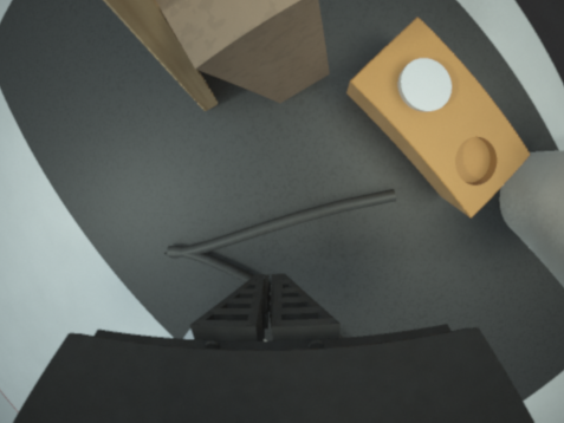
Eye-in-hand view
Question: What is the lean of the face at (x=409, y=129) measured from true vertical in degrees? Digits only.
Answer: 89

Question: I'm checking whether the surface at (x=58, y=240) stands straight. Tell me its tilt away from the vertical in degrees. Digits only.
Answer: 90

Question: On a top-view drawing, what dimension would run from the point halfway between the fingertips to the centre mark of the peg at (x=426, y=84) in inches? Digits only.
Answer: 4

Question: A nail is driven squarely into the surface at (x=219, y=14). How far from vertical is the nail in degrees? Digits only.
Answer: 0

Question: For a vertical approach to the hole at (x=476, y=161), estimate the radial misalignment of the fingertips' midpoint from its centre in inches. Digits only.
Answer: 4

